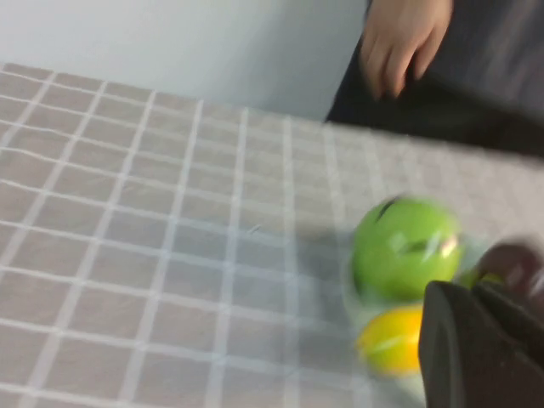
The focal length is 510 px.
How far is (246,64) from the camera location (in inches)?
32.33

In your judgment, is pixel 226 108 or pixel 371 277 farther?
pixel 226 108

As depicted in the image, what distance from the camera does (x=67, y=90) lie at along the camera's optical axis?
50.9cm

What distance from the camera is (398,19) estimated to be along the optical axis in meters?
0.54

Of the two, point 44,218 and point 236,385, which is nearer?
point 236,385

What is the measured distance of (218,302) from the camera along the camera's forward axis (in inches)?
14.23

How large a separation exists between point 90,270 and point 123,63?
0.53m

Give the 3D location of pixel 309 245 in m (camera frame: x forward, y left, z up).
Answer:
(0.435, -0.034, -0.025)

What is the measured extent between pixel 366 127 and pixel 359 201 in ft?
0.80

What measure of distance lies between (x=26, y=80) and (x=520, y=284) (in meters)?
0.47

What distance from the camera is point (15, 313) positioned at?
0.31 metres

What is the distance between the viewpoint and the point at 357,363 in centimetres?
35.5

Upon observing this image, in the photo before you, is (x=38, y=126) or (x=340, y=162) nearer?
(x=38, y=126)

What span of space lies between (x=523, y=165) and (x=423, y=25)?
0.24m

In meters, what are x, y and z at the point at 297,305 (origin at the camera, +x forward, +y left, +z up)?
(0.380, -0.021, -0.066)

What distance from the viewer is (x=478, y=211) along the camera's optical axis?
0.55 meters

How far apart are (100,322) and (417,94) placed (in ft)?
1.67

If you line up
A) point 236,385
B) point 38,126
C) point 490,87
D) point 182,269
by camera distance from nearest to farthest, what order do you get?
point 236,385, point 182,269, point 38,126, point 490,87

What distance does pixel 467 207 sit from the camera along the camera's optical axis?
0.55 metres

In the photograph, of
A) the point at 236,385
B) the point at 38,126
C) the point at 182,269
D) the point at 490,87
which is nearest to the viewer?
the point at 236,385

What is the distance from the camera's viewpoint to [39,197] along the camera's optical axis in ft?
1.28

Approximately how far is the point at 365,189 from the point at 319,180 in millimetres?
50

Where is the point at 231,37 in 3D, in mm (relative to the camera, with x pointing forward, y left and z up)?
(790, 57, 271)
